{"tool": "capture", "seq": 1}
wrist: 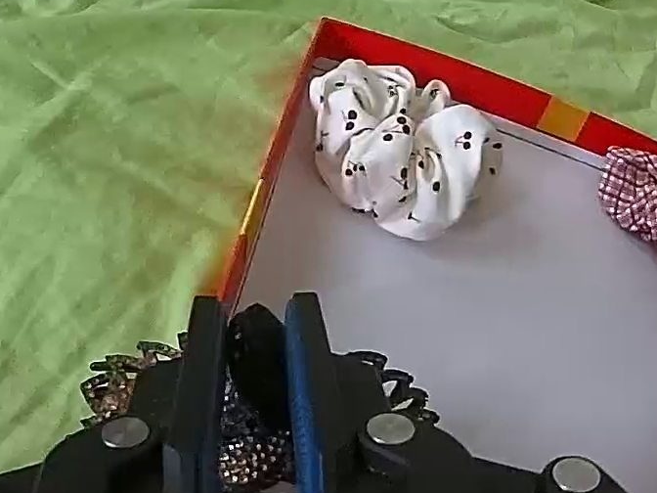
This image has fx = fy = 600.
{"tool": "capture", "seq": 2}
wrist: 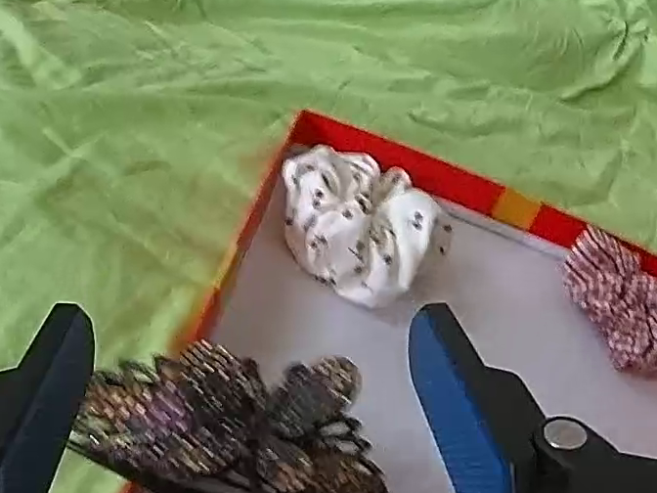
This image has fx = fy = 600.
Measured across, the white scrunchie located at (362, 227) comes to 0.072 meters.
